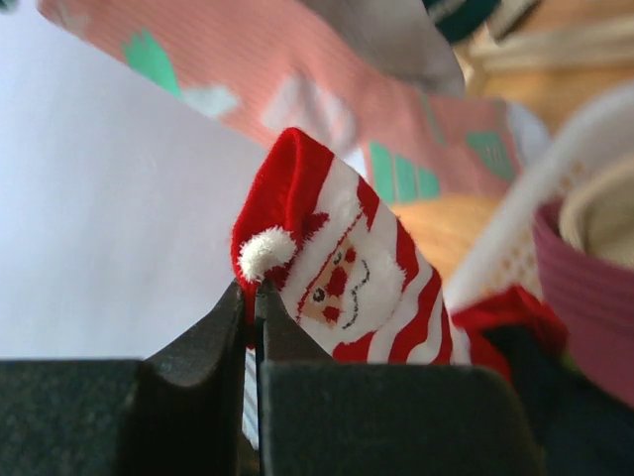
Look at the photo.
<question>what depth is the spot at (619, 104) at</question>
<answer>25.7 cm</answer>
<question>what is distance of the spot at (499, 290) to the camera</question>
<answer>29.1 cm</answer>
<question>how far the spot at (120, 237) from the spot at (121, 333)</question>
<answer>15.5 cm</answer>
